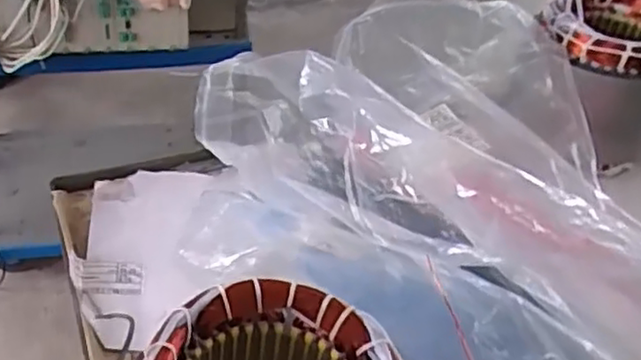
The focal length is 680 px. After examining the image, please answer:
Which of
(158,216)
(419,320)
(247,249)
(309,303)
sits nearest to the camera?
(309,303)

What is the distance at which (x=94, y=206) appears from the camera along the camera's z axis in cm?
66.7

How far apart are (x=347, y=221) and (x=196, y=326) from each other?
15.5 cm

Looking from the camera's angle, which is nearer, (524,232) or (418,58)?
(524,232)

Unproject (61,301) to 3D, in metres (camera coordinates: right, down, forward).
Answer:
(-0.641, 0.304, 1.609)

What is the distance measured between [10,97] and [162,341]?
7.179ft

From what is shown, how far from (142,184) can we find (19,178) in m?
1.145

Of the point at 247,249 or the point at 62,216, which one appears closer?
the point at 247,249

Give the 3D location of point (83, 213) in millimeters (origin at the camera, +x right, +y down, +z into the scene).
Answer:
(-241, 35, 661)

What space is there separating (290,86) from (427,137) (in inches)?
6.15

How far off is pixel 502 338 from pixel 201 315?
0.226m

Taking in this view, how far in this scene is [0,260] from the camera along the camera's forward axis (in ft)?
5.107

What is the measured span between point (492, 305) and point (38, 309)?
1.371 meters

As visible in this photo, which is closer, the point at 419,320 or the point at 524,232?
the point at 524,232

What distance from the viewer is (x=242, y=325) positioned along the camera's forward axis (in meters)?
0.413

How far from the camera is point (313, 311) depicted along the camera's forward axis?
40.6cm

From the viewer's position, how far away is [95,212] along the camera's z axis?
664 mm

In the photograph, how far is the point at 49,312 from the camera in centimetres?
158.4

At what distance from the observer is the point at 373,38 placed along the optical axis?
671mm

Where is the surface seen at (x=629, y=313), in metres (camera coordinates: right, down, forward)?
(0.194, 0.085, 0.484)

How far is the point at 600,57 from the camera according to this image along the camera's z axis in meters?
0.725

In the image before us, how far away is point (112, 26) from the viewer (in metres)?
1.171

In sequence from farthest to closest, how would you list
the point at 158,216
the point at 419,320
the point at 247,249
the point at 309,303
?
1. the point at 158,216
2. the point at 419,320
3. the point at 247,249
4. the point at 309,303
